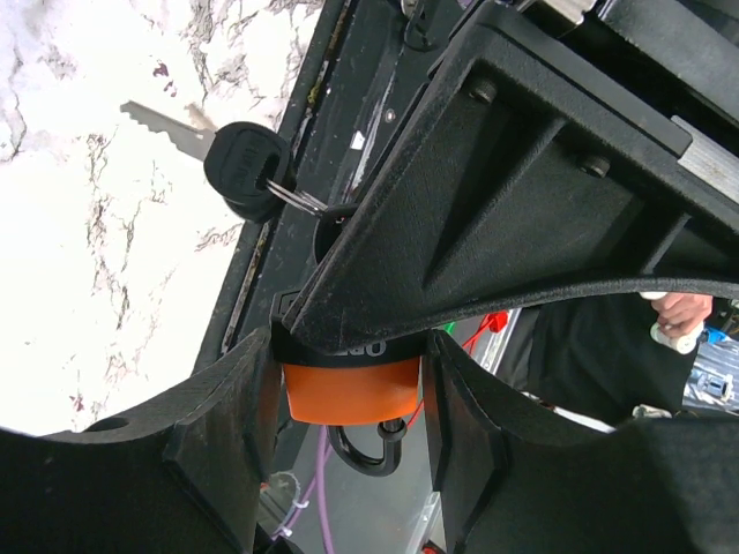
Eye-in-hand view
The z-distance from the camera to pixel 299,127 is 14 in.
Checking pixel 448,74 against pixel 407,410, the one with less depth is pixel 448,74.
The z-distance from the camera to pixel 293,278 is 16 in.
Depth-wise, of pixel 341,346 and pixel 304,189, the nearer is pixel 341,346.
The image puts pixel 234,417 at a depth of 4 in.
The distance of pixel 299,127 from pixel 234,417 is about 12 in.
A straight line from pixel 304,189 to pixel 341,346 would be 11 in long.
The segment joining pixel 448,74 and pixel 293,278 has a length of 13 in.
